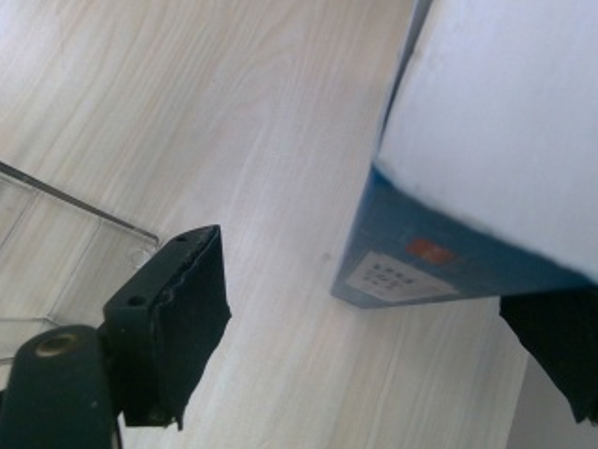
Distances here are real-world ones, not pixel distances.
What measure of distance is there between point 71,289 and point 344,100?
23.7cm

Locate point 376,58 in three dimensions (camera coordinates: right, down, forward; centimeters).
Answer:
(6.1, -13.0, 31.5)

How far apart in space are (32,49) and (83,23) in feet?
0.143

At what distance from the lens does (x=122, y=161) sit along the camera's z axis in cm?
30.6

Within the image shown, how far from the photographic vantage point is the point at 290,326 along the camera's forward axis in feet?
0.899

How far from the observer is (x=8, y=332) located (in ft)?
0.928

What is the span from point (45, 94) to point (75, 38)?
0.052m

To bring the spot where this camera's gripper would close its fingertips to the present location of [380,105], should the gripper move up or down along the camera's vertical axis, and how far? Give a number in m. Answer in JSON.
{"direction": "up", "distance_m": 0.098}

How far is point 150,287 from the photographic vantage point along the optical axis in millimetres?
73

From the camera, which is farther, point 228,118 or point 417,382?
point 228,118

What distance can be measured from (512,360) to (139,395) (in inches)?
10.34

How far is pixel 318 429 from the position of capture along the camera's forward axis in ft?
0.850

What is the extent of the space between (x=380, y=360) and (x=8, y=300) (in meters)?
0.256

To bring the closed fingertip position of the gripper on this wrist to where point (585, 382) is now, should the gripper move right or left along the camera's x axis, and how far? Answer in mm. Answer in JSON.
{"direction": "right", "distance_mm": 34}

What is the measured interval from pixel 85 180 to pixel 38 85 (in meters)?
0.090

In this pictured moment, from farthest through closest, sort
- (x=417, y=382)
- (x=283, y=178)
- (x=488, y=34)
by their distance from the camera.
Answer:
(x=283, y=178), (x=417, y=382), (x=488, y=34)

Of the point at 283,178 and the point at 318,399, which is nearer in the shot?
the point at 318,399

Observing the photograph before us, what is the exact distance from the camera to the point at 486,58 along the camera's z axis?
0.059 metres

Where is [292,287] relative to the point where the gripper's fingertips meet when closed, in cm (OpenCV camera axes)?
(-2.1, 3.5, 16.7)

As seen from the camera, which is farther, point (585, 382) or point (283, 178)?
point (283, 178)

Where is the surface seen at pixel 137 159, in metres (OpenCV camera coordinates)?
(-0.118, -0.047, 0.305)

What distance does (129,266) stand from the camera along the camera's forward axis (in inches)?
11.29

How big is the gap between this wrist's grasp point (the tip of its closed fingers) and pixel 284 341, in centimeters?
17.6

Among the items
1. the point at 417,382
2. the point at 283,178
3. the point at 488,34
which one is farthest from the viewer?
the point at 283,178

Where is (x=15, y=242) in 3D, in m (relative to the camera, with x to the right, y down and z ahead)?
(-0.198, 0.013, 0.296)

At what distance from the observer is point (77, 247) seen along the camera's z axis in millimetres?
292

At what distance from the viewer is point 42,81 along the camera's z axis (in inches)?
12.73
